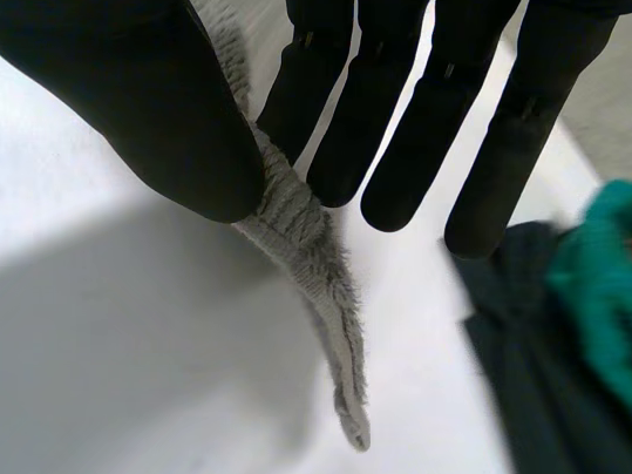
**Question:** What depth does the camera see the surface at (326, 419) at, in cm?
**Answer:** About 19.7 centimetres from the camera.

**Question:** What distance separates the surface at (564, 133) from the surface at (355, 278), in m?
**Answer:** About 0.468 metres.

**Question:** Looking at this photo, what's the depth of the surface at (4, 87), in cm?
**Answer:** I'd say 17.8 centimetres.

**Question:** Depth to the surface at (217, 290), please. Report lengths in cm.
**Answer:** The surface at (217, 290) sits about 19.3 centimetres away.

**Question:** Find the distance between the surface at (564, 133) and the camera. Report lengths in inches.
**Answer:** Its depth is about 22.6 inches.

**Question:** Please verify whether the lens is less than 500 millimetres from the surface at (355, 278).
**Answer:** yes

